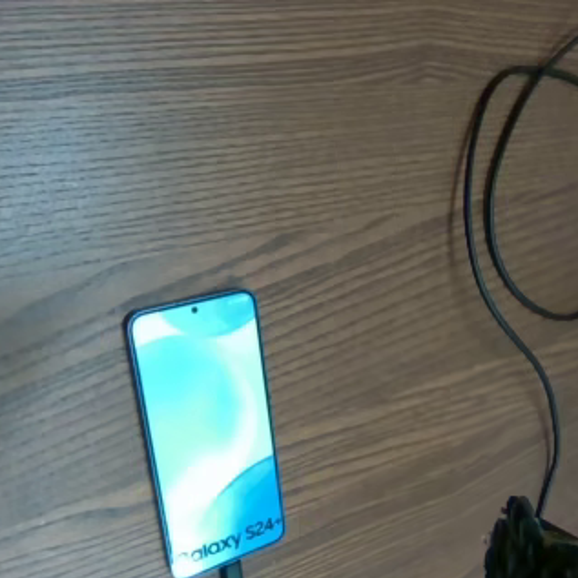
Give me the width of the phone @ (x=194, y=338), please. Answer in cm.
7.3 centimetres

